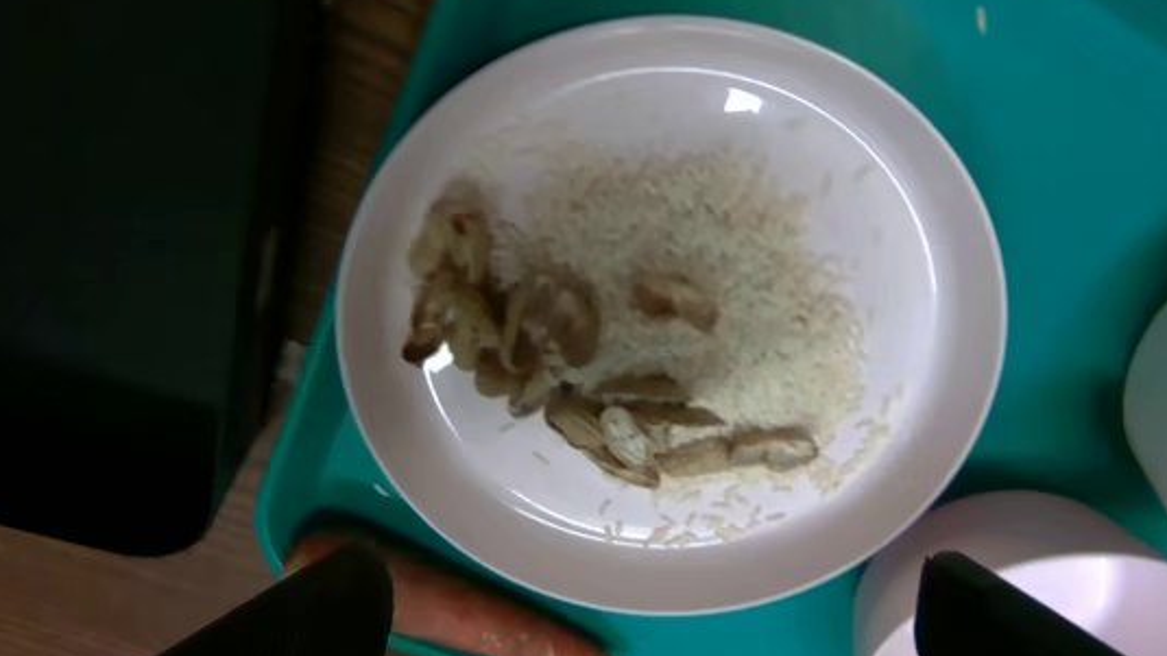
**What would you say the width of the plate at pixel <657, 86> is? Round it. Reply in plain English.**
The breadth of the plate at pixel <657, 86> is about 7 in.

